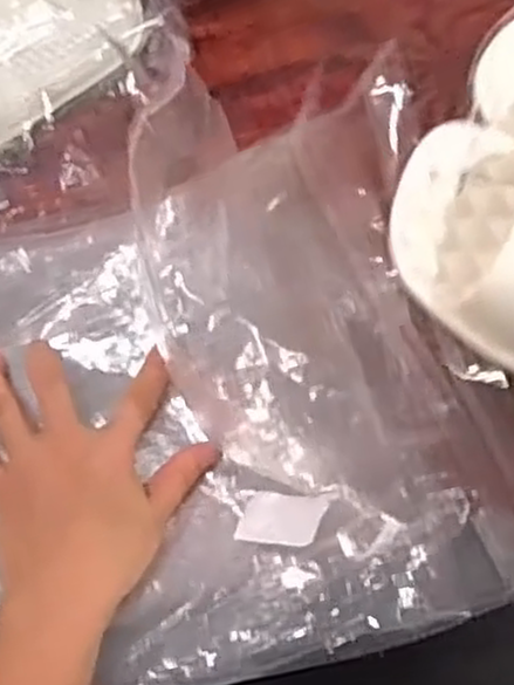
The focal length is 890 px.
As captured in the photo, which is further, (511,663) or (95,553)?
(511,663)

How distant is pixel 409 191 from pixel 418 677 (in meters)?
0.276

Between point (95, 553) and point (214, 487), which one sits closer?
point (95, 553)

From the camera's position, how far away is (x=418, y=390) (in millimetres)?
522

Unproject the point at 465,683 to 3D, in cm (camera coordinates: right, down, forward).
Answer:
(12.6, 20.6, 52.8)

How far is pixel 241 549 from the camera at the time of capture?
0.479 metres

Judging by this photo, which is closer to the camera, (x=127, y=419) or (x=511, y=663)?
(x=127, y=419)

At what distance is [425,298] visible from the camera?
42.6cm

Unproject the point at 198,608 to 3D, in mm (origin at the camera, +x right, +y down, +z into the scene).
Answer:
(-31, 144, 467)

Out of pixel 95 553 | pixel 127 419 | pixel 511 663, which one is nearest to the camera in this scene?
pixel 95 553

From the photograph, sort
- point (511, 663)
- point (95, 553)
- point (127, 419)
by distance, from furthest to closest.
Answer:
point (511, 663)
point (127, 419)
point (95, 553)

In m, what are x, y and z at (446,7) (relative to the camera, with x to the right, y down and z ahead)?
(0.129, -0.228, 0.688)

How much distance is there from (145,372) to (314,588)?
0.154 m

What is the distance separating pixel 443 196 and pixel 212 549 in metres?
0.214

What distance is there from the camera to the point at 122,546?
450 millimetres

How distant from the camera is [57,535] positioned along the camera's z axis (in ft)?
1.447

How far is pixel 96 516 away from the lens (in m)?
0.448

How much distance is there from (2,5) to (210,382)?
25.3 centimetres

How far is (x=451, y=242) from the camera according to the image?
0.437m

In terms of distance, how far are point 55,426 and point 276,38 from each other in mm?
338

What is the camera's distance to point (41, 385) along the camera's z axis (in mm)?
493

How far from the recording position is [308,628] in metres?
0.465

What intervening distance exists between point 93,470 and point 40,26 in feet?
0.912
